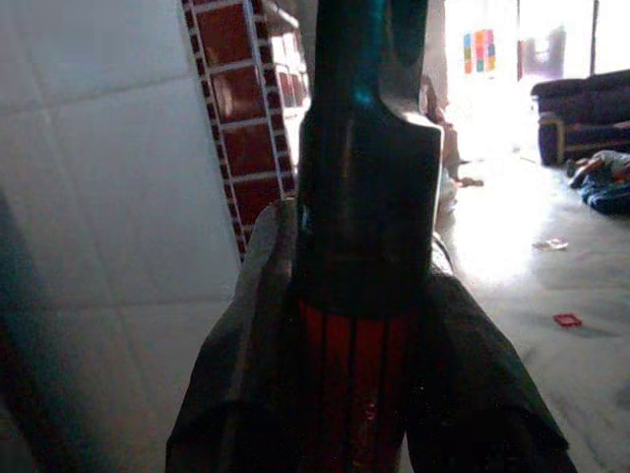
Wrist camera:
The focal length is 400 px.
**Question:** Give me the depth of point <130, 266>.
Options: 43.8 cm | 8.1 cm | 14.2 cm | 24.9 cm
**Answer:** 43.8 cm

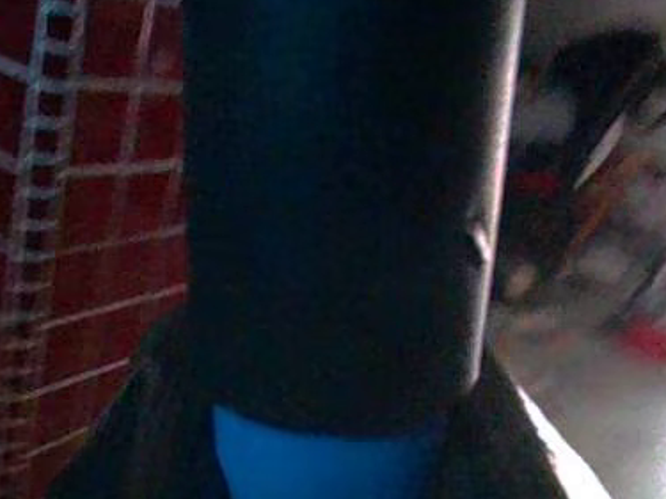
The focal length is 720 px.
**Question:** Give me the depth of point <34, 219>.
Options: 36.4 cm | 67.5 cm | 125.3 cm | 232.6 cm
**Answer:** 36.4 cm

